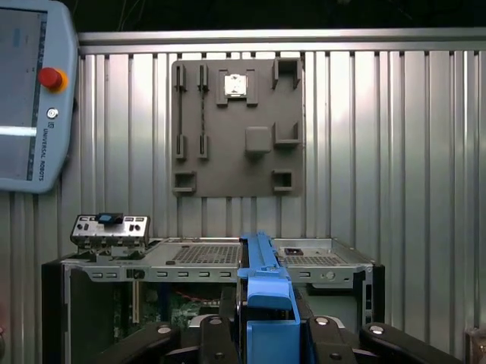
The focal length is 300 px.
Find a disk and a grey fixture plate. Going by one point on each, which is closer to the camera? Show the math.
Disk: at (262, 265), depth ≈ 15.7 cm
Grey fixture plate: at (236, 129), depth ≈ 47.4 cm
Depths: 15.7 < 47.4
Closer to the camera: disk
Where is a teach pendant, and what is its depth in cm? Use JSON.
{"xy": [30, 99], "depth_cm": 45.5}
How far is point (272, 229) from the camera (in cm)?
48.0
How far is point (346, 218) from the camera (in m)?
0.48
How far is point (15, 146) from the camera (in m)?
0.46
